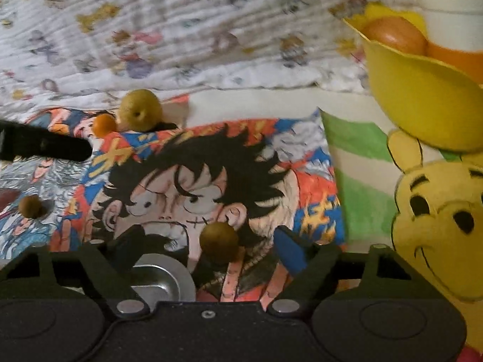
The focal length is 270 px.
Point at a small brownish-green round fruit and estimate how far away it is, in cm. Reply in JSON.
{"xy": [219, 241], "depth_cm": 17.1}
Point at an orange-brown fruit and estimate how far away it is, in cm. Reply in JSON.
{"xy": [395, 33], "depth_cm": 17.0}
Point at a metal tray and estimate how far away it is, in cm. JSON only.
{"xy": [163, 280], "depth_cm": 17.1}
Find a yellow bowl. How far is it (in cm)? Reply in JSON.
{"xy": [418, 99], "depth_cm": 16.4}
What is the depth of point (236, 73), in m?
0.340
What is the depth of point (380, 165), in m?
0.199
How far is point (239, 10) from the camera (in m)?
0.275
